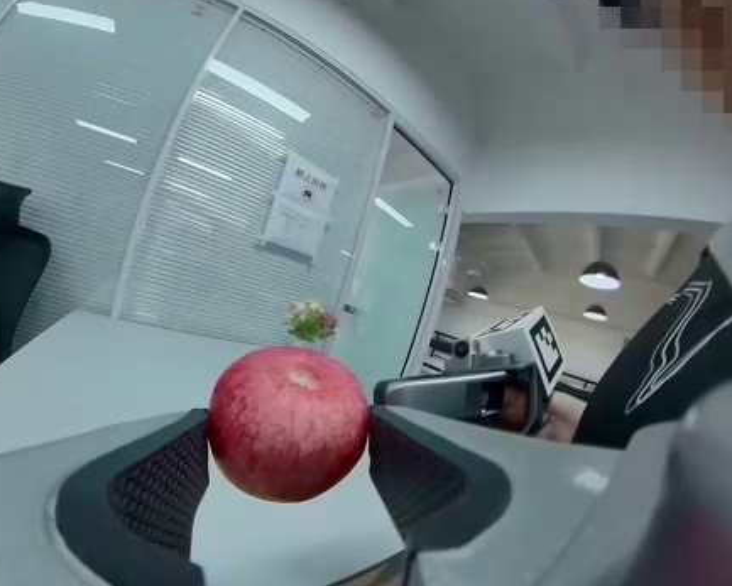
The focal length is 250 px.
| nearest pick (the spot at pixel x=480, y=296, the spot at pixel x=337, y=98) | spot at pixel x=337, y=98 |
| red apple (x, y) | x=286, y=423 |
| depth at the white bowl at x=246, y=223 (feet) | not in frame |
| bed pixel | not in this picture |
